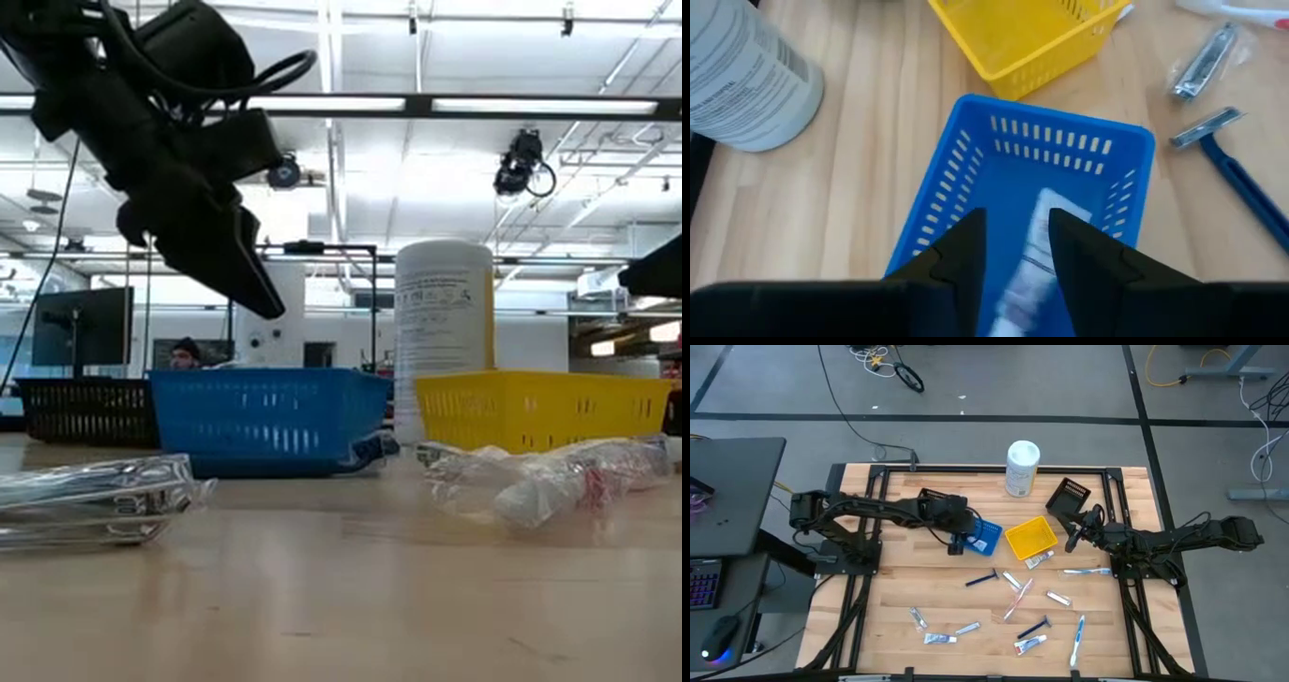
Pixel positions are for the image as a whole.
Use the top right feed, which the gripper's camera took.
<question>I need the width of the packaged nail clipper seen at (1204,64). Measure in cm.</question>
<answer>3.1 cm</answer>
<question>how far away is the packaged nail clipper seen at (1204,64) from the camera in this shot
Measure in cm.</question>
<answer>21.9 cm</answer>
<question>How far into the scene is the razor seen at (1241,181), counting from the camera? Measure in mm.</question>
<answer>190 mm</answer>
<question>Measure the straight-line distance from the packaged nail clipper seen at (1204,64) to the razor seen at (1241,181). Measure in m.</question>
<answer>0.089 m</answer>
